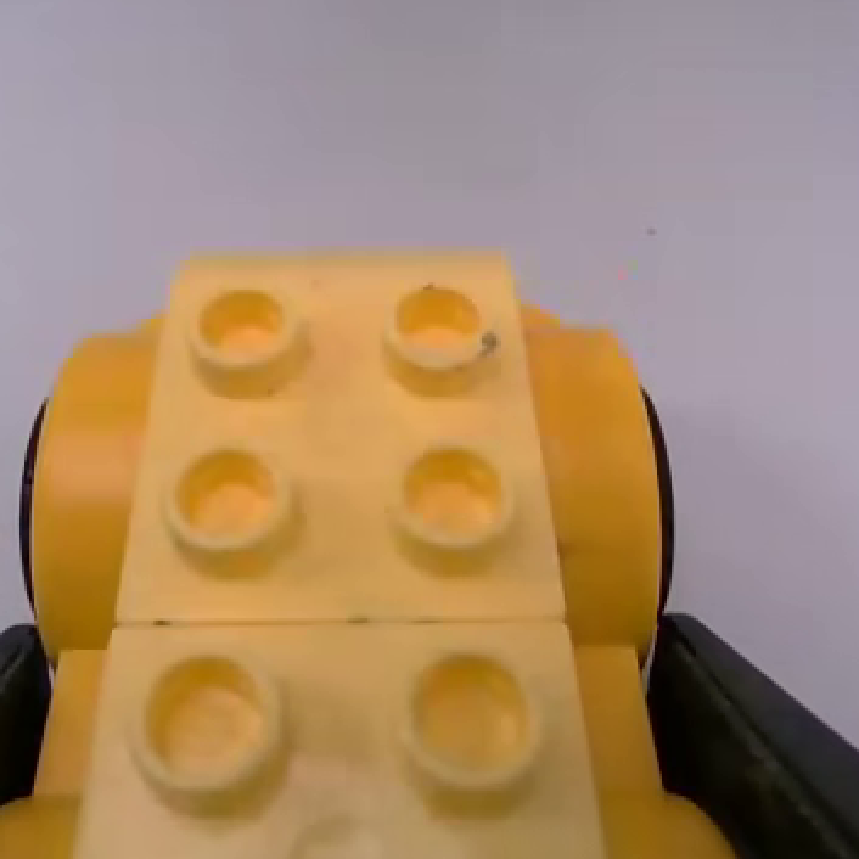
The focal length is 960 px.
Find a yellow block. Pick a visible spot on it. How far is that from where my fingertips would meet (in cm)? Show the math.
Where the fingertips would meet: pixel (355, 680), depth: about 9.5 cm
Yellow block: pixel (71, 709), depth: about 7.8 cm
Ahead = object depth - fingertip depth = 7.8 - 9.5 = -1.7 cm
Right of the fingertips: about -2.3 cm
Down from the fingertips: about -0.4 cm
Straight-line distance = sqrt(ahead^2 + right^2 + down^2) = sqrt((-1.7)^2 + (-2.3)^2 + (-0.4)^2) = 2.9 cm
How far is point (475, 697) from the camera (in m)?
0.06
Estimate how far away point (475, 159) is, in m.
0.15
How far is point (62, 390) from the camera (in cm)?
8.8
